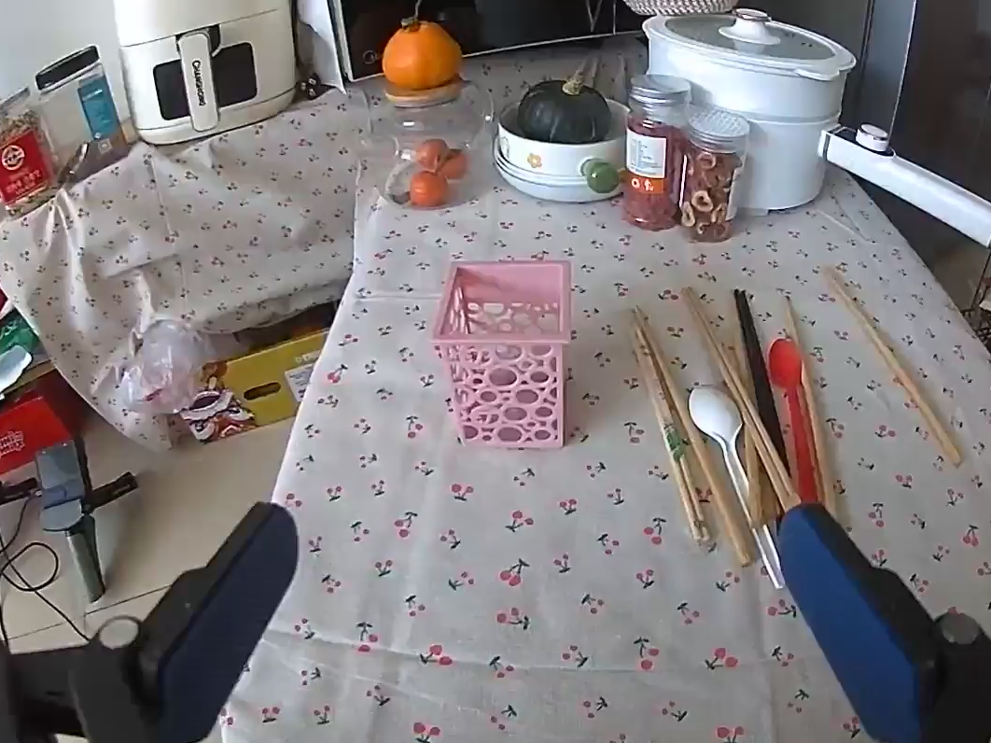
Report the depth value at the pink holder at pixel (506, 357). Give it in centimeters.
31.9 cm.
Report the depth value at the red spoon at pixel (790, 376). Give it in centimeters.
40.1 cm.
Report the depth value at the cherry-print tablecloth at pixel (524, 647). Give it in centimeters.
27.2 cm.
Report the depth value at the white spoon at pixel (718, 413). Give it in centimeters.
36.7 cm.
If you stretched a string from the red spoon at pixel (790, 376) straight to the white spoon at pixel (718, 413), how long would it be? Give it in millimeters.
81 mm.
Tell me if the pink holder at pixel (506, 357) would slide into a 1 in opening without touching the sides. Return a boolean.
False
